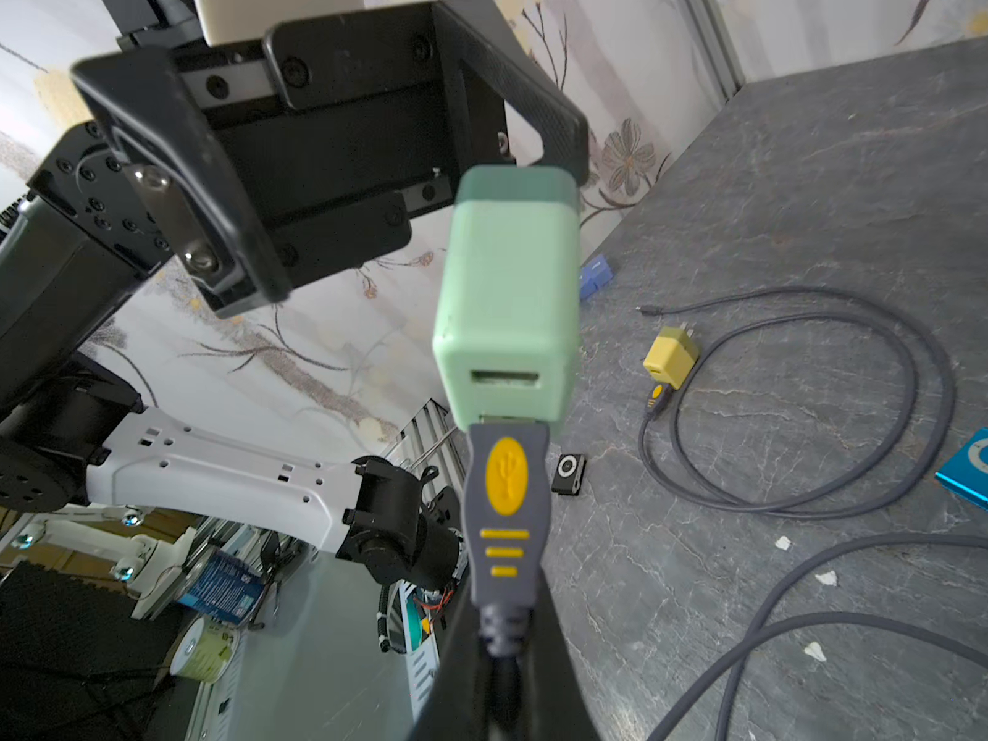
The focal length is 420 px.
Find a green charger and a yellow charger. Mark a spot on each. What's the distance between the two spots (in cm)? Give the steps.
Green charger: at (506, 322), depth ≈ 6.7 cm
Yellow charger: at (671, 359), depth ≈ 40.3 cm
Gap across the image ≈ 16.3 cm
Depth gap = 40.3 - 6.7 = 33.6 cm
Distance = √(gap across the image² + depth gap²) = √(16.3² + 33.6²) = 37.3 cm
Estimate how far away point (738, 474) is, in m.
0.335
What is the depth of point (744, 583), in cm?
29.2
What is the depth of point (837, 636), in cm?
24.6
